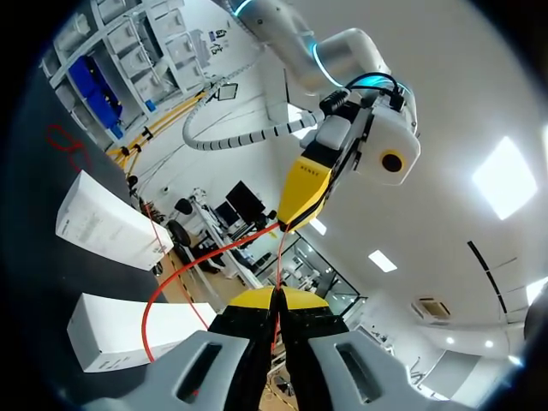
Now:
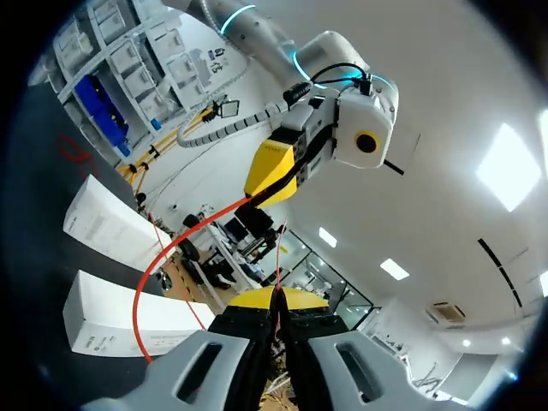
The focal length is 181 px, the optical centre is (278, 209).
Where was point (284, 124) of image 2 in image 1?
[319, 139]
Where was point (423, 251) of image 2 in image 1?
[412, 246]
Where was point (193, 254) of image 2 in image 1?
[185, 240]
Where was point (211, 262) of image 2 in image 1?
[201, 246]
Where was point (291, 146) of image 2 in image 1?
[330, 170]
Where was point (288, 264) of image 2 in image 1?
[276, 249]
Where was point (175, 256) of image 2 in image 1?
hidden
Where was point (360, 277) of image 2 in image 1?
[348, 267]
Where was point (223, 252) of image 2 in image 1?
[214, 236]
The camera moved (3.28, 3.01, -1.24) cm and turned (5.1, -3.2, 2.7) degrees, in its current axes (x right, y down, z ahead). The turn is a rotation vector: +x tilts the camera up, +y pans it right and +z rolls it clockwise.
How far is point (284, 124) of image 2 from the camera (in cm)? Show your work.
In image 1: (319, 139)
Lens distortion: too large to triangulate
Estimated depth ≈ 14.4 cm
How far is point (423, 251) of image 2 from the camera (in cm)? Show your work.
In image 1: (412, 246)
Lens distortion: too large to triangulate
Estimated depth ≈ 202.1 cm
